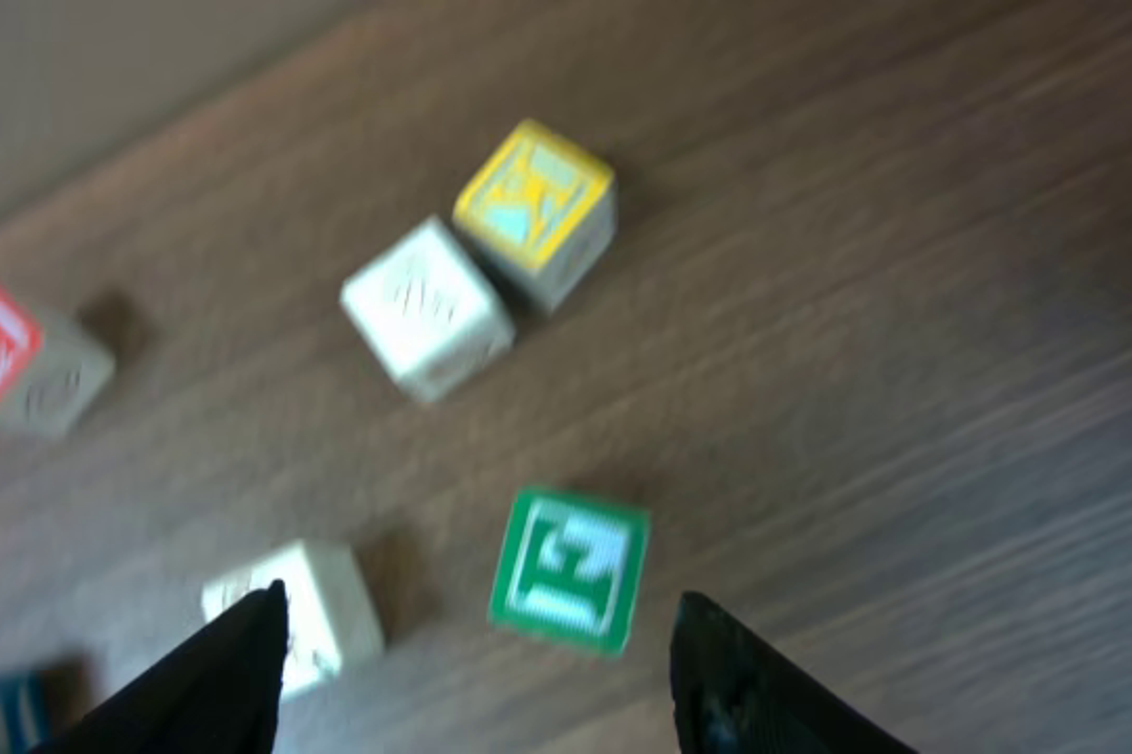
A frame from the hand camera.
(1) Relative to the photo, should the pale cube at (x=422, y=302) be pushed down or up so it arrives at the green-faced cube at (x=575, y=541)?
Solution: down
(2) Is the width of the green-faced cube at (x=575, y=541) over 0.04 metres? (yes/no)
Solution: no
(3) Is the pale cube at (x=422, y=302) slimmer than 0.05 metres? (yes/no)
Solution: yes
